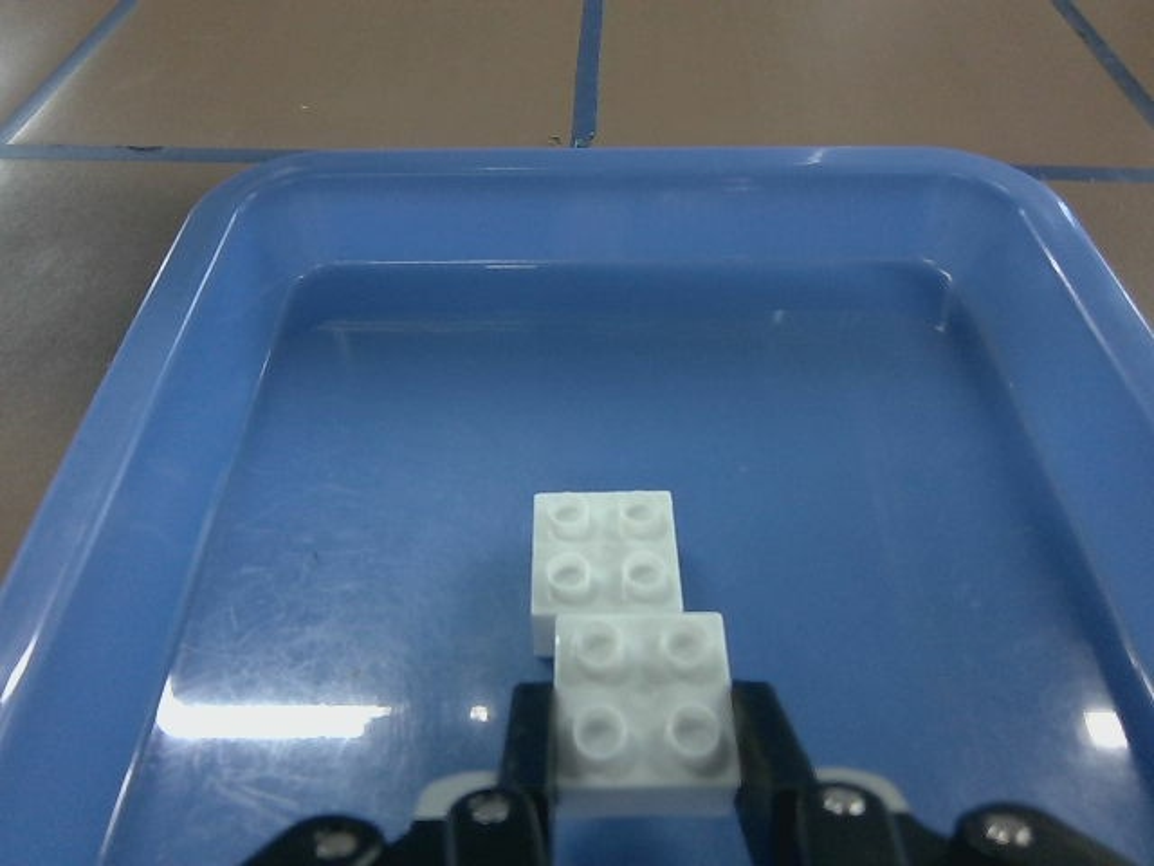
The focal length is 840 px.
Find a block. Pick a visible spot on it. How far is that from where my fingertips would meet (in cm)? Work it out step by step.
Where the fingertips would meet: pixel (642, 735), depth ≈ 16.0 cm
Block: pixel (603, 545), depth ≈ 18.5 cm
Ahead = object depth − fingertip depth = 18.5 − 16.0 = 2.5 cm
Right of the fingertips ≈ -0.7 cm
Down from the fingertips ≈ -3.3 cm
Distance = √(ahead² + right² + down²) = √(2.5² + (-0.7)² + (-3.3)²) = 4.2 cm
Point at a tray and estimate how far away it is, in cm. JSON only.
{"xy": [875, 359], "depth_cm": 25.3}
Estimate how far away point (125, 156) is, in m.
0.334
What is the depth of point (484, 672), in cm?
18.8
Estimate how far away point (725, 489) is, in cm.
22.1
